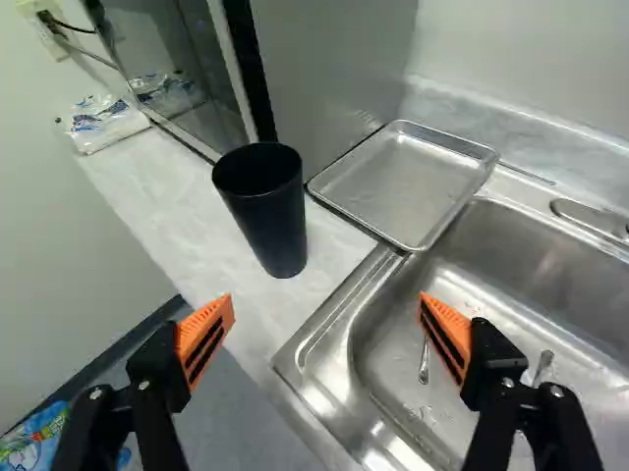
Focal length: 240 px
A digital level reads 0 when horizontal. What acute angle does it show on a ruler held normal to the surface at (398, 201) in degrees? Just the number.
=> 86
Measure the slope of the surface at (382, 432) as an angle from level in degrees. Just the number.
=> 2
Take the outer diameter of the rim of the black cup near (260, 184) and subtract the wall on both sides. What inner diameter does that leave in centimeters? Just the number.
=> 8.4
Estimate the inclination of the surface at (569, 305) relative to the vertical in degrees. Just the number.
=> 11
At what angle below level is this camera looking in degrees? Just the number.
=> 53
